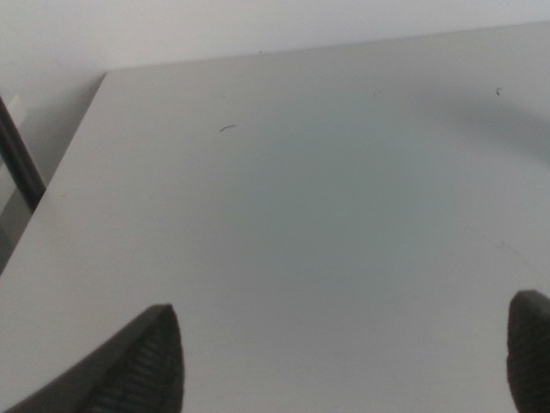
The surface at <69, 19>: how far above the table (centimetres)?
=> Roughly 6.7 cm
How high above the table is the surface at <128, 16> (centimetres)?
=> Roughly 6.3 cm
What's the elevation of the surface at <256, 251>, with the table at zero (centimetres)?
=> Roughly 0.0 cm
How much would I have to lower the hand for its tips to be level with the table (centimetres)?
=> Roughly 16.3 cm
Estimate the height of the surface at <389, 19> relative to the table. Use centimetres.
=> Roughly 2.7 cm
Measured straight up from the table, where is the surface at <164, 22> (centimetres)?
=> Roughly 5.2 cm
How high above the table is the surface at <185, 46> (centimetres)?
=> Roughly 2.2 cm
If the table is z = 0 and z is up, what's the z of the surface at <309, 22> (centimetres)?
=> Roughly 3.4 cm
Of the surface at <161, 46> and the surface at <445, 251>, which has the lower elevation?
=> The surface at <445, 251>
